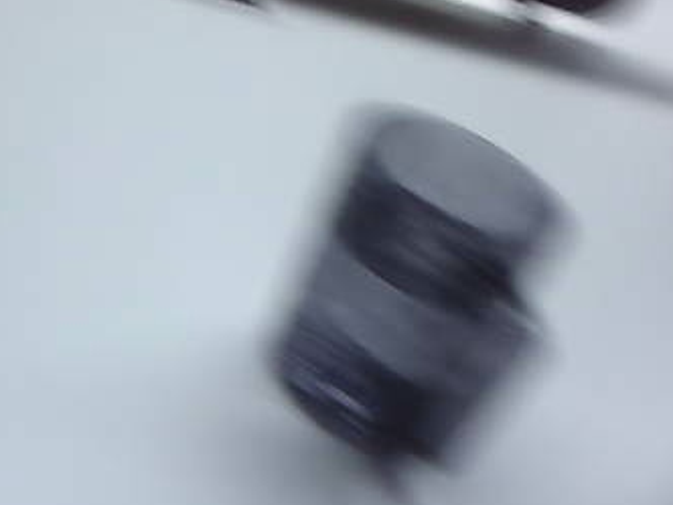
camera to the spot at column 667, row 303 distance pls
Answer in meters. Digits only.
Answer: 0.534
Pick the nearer of the spot at column 25, row 289 and the spot at column 65, row 33.
Answer: spot at column 25, row 289
Camera-to-spot at column 108, row 104 range, in meters? Digits only.
Answer: 0.457
Now find how far the spot at column 376, row 59 is from the spot at column 667, row 303. Answer in meters. Digits only.
Answer: 0.261
depth from camera for the spot at column 376, row 59
Answer in meters. Digits only.
Answer: 0.665
Is the spot at column 339, row 232 more than 0.5 m from where the picture was taken?
Answer: No.
